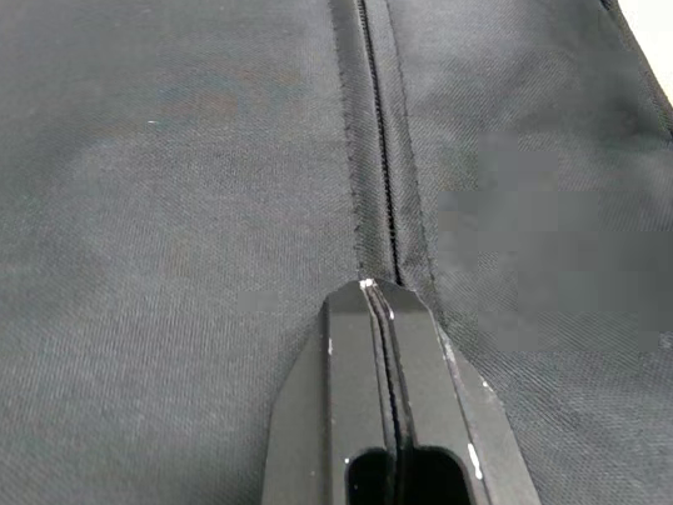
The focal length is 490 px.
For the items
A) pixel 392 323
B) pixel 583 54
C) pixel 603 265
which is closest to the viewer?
pixel 392 323

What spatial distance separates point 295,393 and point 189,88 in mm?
103

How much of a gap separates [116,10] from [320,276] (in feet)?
0.430

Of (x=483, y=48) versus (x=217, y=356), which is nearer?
(x=217, y=356)

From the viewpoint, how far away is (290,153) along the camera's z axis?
0.122 m

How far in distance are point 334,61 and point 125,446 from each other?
0.111 m

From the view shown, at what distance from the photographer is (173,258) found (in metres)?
0.105

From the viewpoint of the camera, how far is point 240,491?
78 mm

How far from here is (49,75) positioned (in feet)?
0.481

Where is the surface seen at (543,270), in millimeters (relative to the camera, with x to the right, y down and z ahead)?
(44, 4, 106)

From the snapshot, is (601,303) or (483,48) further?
(483,48)

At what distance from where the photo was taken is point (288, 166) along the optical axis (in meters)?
0.119

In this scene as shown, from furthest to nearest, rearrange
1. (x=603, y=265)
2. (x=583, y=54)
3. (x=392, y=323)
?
(x=583, y=54)
(x=603, y=265)
(x=392, y=323)

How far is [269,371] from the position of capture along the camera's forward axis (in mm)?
91

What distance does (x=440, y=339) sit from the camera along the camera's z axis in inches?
2.90

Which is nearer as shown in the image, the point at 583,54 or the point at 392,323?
the point at 392,323

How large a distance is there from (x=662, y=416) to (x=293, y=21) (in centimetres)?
14.3

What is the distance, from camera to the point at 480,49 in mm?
144

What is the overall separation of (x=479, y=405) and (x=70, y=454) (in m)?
0.067

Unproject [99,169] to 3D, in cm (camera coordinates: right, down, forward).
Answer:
(-5.9, -2.1, 12.0)

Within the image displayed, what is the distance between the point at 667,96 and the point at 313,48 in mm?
101

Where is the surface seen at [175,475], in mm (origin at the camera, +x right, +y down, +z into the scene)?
(-26, 36, 79)

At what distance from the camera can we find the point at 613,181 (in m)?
0.121
